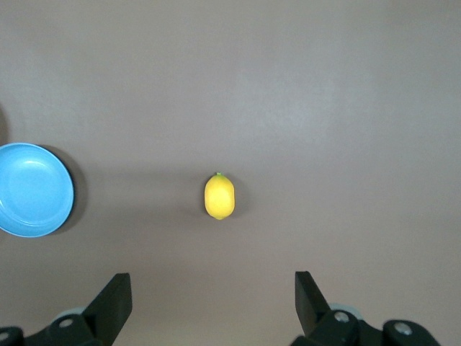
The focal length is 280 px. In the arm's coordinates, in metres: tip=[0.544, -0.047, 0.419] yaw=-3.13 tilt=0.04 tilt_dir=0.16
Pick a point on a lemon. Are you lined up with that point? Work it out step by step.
Lemon: pixel (220, 197)
Where the gripper would land: (232, 178)
Offset right in the picture: about -0.023 m
Offset up in the picture: about -0.029 m
Picture right, in the arm's axes = (cos(yaw), sin(yaw)) = (cos(-3.13), sin(-3.13)) = (-1.000, -0.012)
Picture up, in the arm's axes = (-sin(yaw), cos(yaw)) = (0.012, -1.000)
Move = offset right * picture right + offset up * picture up = -0.023 * (-1.000, -0.012) + (-0.029) * (0.012, -1.000) = (0.023, 0.029) m
New position = tip + move = (0.544, -0.047) + (0.023, 0.029) = (0.567, -0.018) m
Distance to move = sqrt(0.023^2 + 0.029^2) = 0.037 m
Lined up (within 0.02 m)? 0.037 >= 0.02, so no
